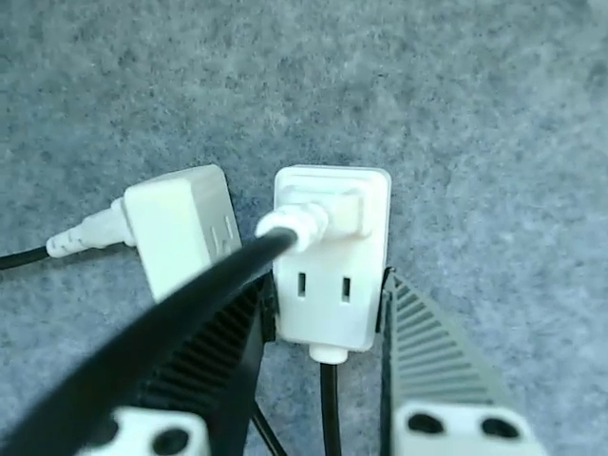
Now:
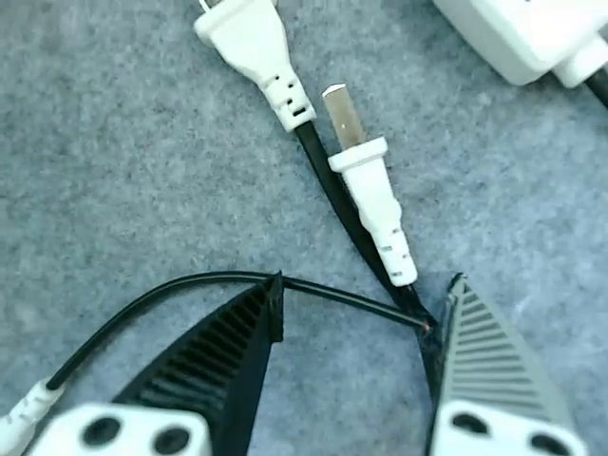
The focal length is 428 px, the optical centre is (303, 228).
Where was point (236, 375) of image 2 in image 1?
on the gripper
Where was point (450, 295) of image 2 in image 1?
on the gripper
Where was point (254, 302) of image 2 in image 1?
on the gripper
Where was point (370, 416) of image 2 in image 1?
out of view
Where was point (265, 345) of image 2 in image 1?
on the gripper
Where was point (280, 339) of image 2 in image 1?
on the gripper
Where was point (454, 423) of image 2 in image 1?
on the gripper
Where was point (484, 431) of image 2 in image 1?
on the gripper
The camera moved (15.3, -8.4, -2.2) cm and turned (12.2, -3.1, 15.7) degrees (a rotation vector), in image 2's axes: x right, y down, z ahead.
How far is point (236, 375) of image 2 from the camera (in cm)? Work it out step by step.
Same point in image 1: it moves with the camera, so can't triangulate
Depth by eye ≈ 9.1 cm
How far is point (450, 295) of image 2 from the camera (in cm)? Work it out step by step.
Same point in image 1: it moves with the camera, so can't triangulate
Depth by eye ≈ 11.2 cm
